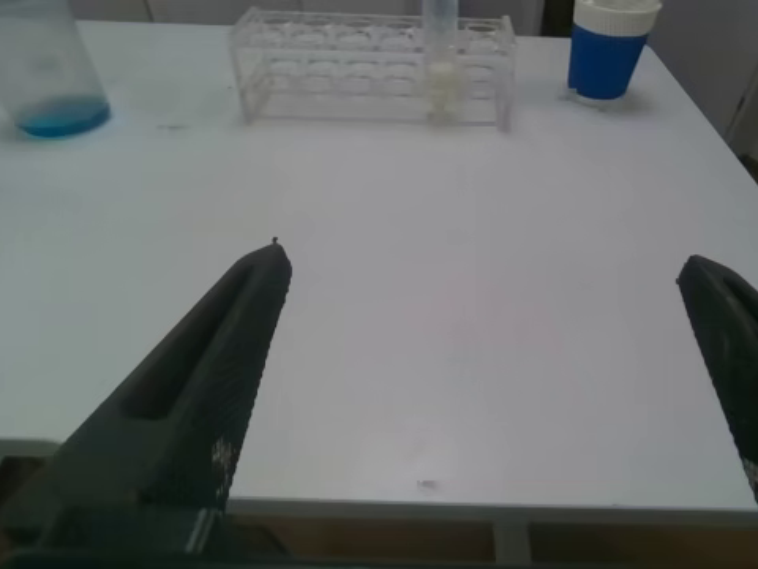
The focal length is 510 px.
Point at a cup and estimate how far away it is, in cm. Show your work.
Location: (615, 22)
Endpoints: (572, 46), (640, 52)
Size in pixels = sqrt((640 - 572)^2 + (52 - 46)^2) = 68 px
True size: about 6.2 cm
Depth = focal length * true size / size in pixels = 510 * 6.2 / 68 = 46.5 cm
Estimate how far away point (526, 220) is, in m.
0.370
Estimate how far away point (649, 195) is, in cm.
39.8
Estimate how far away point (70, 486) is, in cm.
6.5
